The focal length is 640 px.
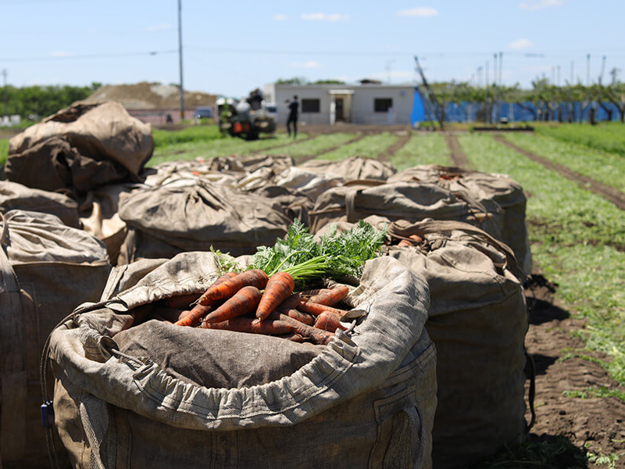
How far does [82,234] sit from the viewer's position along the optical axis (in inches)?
141

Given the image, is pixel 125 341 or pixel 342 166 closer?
pixel 125 341

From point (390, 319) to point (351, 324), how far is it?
0.13 m

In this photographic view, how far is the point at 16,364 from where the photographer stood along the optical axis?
2.96 m

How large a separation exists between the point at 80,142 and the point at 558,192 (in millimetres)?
10759

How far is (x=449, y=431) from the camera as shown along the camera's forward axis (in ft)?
10.5

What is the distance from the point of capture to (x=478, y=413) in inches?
128

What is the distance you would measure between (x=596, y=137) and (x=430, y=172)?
28.4 metres

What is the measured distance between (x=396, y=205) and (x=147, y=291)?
2.14m

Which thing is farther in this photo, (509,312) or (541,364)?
(541,364)

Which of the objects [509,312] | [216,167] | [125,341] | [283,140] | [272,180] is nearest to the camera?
[125,341]

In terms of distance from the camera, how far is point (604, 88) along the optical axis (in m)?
66.5

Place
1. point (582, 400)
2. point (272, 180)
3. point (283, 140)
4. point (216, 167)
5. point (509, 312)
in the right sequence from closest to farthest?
point (509, 312)
point (582, 400)
point (272, 180)
point (216, 167)
point (283, 140)

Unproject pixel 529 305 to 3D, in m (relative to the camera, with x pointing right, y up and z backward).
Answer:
(2.08, -0.68, -6.28)

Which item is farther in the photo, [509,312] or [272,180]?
[272,180]

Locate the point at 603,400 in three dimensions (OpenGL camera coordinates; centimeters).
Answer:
(186, -106, -420)

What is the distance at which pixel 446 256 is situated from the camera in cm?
331

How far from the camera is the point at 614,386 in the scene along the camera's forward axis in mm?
4462

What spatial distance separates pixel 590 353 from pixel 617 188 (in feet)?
37.3

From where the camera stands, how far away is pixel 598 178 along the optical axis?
1702 cm

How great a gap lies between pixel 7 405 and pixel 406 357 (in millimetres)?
1902

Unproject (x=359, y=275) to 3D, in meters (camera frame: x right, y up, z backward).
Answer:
(0.21, -0.18, -2.83)

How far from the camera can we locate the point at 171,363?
2.01 m
